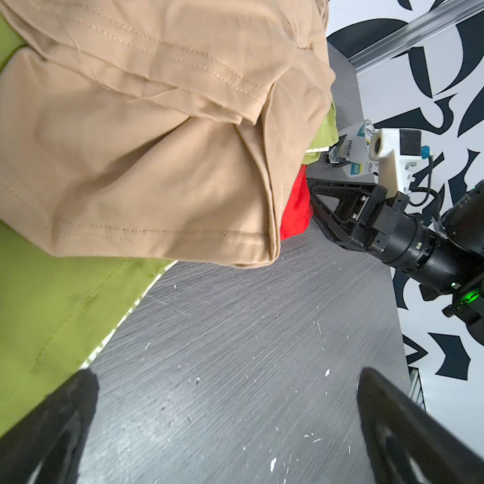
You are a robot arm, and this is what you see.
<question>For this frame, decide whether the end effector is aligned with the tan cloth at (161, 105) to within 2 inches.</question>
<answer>no</answer>
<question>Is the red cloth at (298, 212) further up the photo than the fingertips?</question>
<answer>Yes.</answer>
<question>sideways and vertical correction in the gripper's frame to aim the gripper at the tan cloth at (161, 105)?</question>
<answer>The gripper should go 1.3 inches to the left and 3.1 inches up.</answer>
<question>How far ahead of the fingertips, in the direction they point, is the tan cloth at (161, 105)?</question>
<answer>Close to 4.0 inches.</answer>
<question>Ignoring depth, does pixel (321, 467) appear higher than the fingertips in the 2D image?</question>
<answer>No.</answer>
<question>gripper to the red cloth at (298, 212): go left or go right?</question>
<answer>Should be right.</answer>
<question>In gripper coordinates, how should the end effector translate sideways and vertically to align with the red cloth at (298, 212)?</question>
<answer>The sideways and vertical offset from the gripper's axis to the red cloth at (298, 212) is 3.4 inches to the right and 1.1 inches down.</answer>
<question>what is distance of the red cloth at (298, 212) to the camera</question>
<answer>Its depth is about 11.7 inches.</answer>
